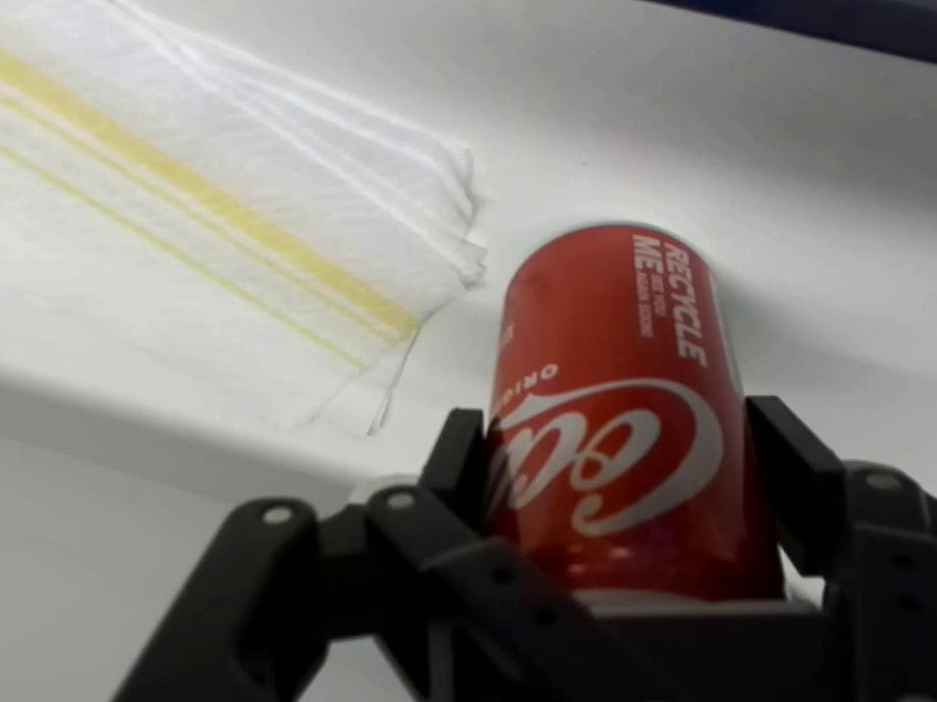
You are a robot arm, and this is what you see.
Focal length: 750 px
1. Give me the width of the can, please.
I'd put it at 2.0 inches.
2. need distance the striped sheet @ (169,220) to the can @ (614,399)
It comes to 6.1 inches.
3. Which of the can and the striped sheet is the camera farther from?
The striped sheet is more distant.
